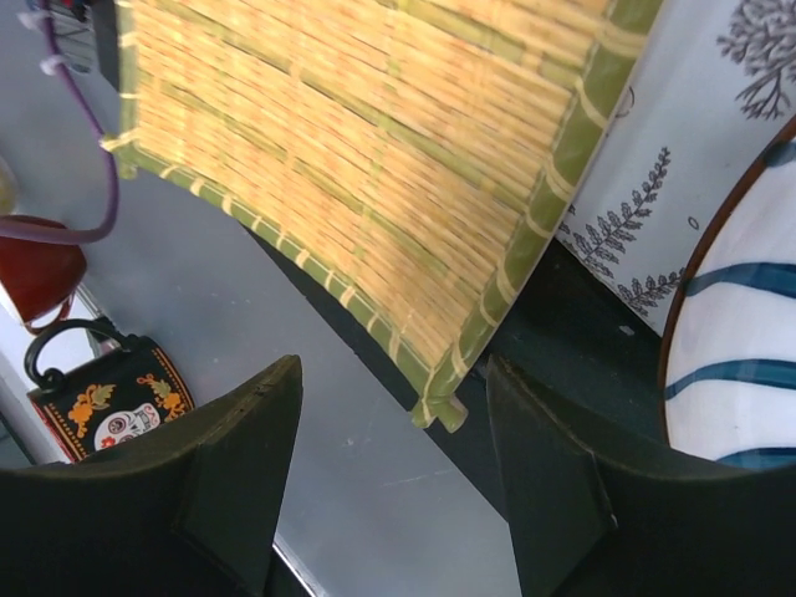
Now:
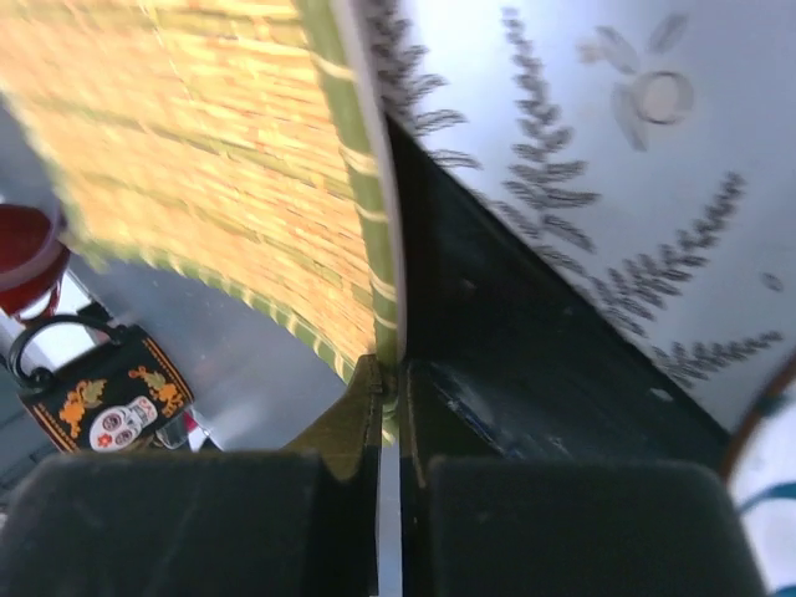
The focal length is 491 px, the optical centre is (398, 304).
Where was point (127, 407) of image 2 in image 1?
[132, 412]
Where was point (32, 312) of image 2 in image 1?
[43, 322]
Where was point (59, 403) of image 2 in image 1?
[68, 404]
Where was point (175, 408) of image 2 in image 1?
[177, 417]
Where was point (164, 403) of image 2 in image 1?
[168, 411]
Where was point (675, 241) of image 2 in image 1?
[632, 200]
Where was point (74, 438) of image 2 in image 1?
[79, 438]
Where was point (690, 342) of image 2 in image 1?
[644, 277]
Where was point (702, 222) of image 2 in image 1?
[647, 183]
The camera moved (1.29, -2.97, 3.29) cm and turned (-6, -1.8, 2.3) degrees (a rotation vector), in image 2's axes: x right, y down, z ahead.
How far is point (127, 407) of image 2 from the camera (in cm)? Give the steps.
Match in image 1: (132, 412)
Lens distortion: small
With the camera's turn undone = (132, 412) rotated by (6, 1.8, -2.3) degrees = (160, 368)
Parallax in y = 368 - 407 = -39 px
Pixels from centre = 368 - 304 = 64 px
Depth = (focal length * move down - pixels from centre * move ahead) / parallax = (491 * (-2.97) - 64 * 3.29) / (-39) = (-1458.27 - 210.56) / (-39) = -1668.83 / (-39) = 42.8 cm
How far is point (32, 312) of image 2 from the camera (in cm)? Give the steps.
Match in image 1: (43, 322)
Lens distortion: small
With the camera's turn undone = (43, 322) rotated by (6, 1.8, -2.3) degrees = (66, 284)
Parallax in x = 66 - 32 = 34 px
Pixels from centre = 66 - 398 = -332 px
Depth = (focal length * move right - pixels from centre * move ahead) / parallax = (491 * 1.29 - (-332) * 3.29) / 34 = (633.39 - (-1092.28)) / 34 = 1725.67 / 34 = 50.8 cm
